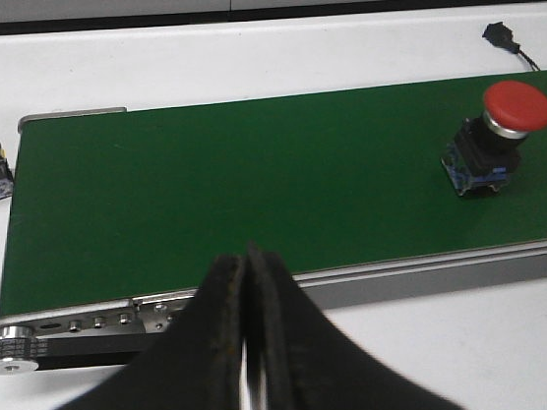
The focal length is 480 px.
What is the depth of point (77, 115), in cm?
36.4
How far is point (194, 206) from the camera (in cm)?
32.4
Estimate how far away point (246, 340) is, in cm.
11.0
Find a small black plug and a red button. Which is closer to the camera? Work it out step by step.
Small black plug: at (499, 34), depth ≈ 53.1 cm
Red button: at (516, 105), depth ≈ 28.8 cm
Depths: 28.8 < 53.1
Closer: red button
